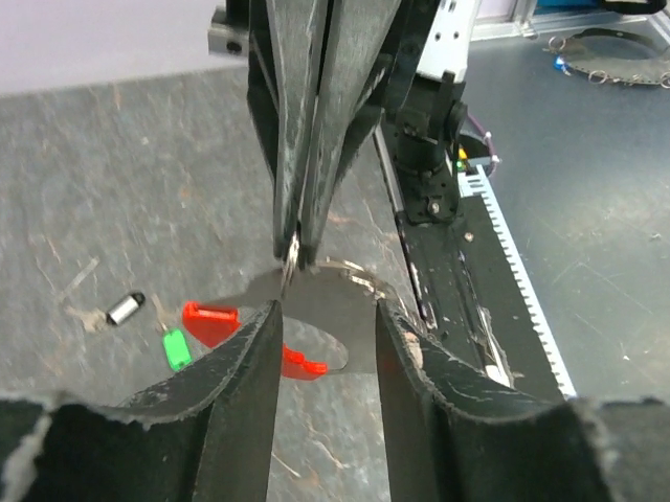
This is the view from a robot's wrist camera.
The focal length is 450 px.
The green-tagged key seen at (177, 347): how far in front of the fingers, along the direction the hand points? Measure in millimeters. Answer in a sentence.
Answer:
Measured along the approach axis, the fingertips are short of the green-tagged key seen at (177, 347) by 148 mm.
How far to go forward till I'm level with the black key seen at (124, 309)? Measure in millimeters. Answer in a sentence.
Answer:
Projected onto the approach axis, the distance from the fingertips to the black key seen at (124, 309) comes to 194 mm.
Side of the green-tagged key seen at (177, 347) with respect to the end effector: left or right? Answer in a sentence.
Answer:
With respect to the fingers, the green-tagged key seen at (177, 347) is located on the left.
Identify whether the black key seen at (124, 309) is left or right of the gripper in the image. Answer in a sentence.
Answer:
Relative to the end effector, the black key seen at (124, 309) falls on the left.
